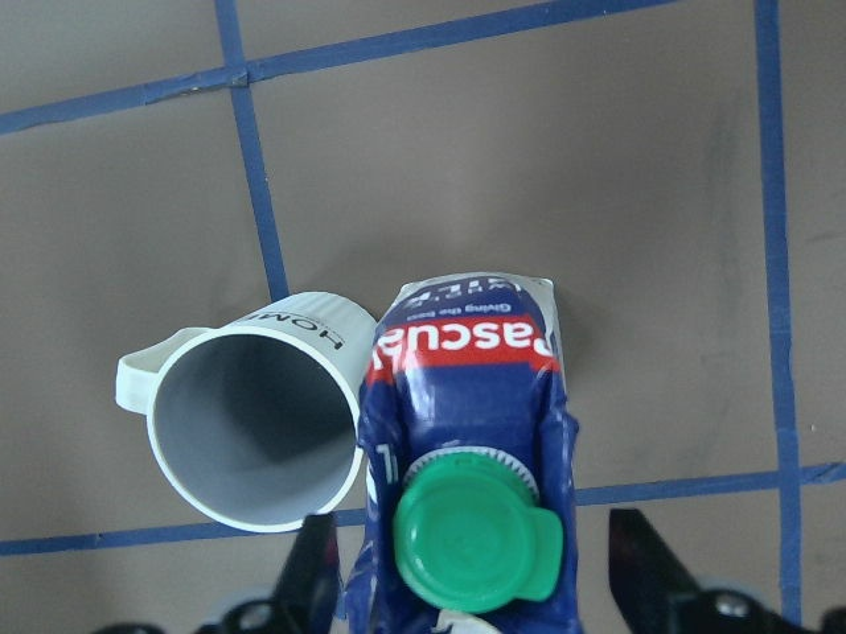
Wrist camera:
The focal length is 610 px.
Input: how much distance between gripper fingers and the cup at <247, 402>
I need it in m. Tell me briefly.
Output: Something like 0.178 metres.
